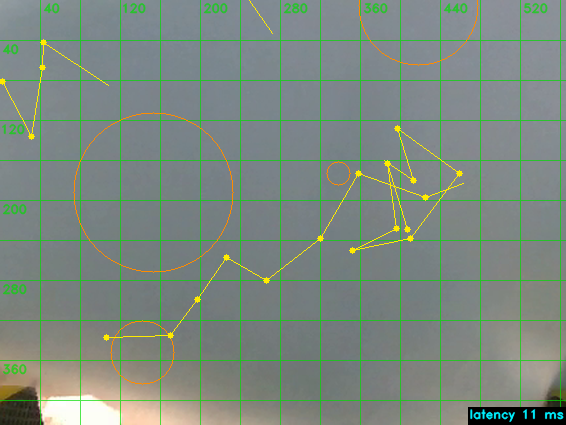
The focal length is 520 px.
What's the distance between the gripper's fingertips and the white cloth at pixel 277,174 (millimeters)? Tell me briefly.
43 millimeters, roughly.

